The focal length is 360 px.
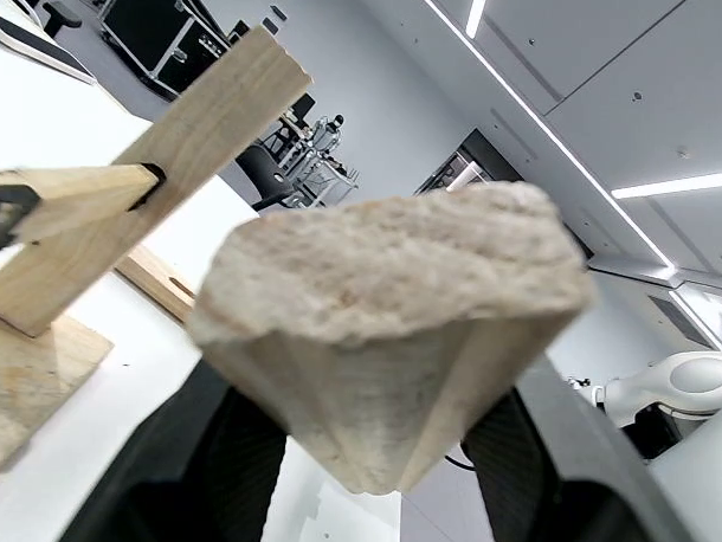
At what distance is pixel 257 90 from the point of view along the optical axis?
0.193 meters

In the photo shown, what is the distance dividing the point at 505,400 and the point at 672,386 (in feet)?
1.024

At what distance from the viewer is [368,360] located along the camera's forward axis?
47mm

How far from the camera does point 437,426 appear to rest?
6.8cm

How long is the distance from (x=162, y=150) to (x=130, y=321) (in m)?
0.179

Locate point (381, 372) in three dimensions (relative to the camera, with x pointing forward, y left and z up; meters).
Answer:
(0.049, -0.003, -0.014)

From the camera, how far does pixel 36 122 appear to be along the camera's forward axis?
43.6 cm

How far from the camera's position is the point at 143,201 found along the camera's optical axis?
19.8 centimetres

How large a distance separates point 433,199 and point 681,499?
0.241 metres

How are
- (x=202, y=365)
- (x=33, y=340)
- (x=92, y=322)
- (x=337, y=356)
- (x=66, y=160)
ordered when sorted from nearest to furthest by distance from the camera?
(x=337, y=356)
(x=202, y=365)
(x=33, y=340)
(x=92, y=322)
(x=66, y=160)

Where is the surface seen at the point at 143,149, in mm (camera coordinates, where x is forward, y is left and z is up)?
(195, 113, 62)

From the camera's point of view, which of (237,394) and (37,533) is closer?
(237,394)

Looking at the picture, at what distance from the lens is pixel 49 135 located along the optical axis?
1.431 ft

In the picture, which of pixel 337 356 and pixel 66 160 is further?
pixel 66 160

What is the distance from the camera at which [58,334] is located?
0.734 feet

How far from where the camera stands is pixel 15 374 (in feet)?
0.615

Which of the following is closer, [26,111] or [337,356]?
[337,356]

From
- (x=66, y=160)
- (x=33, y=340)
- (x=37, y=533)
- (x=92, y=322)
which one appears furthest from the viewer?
(x=66, y=160)

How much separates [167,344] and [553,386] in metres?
0.329

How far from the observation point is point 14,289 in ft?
0.665

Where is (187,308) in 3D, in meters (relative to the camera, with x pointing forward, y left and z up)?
(0.346, 0.166, -0.036)

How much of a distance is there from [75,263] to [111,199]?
67 millimetres

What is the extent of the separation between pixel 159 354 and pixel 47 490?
13.0 cm
